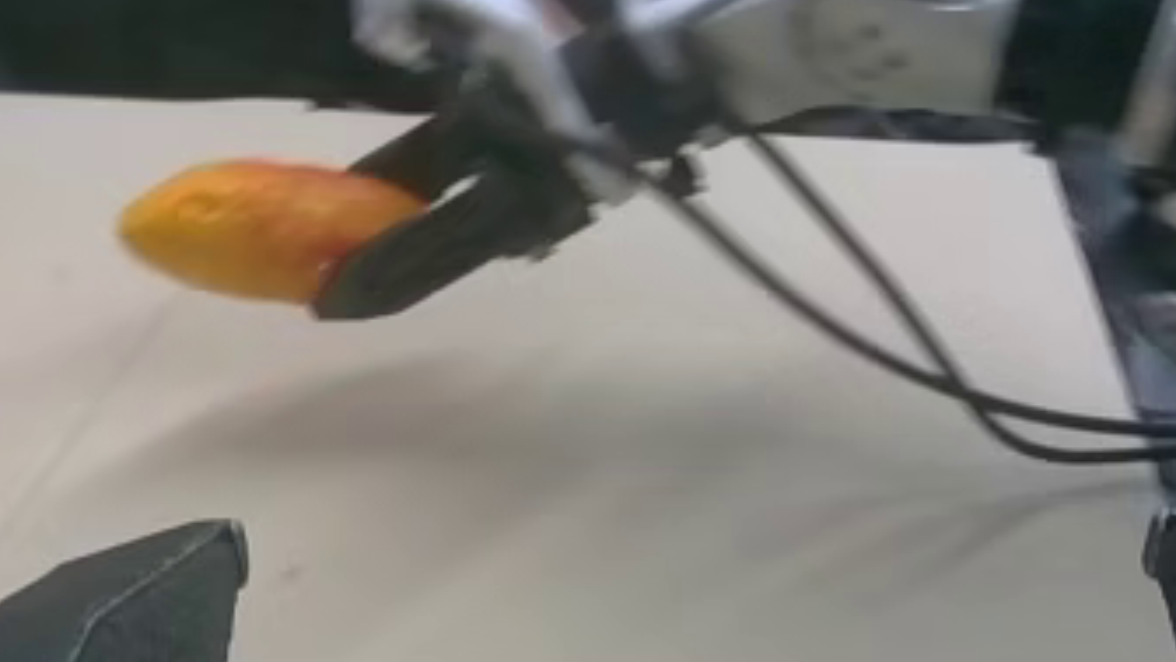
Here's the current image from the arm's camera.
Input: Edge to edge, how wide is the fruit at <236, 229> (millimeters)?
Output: ~47 millimeters.
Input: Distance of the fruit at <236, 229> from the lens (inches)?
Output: ~18.8 inches.
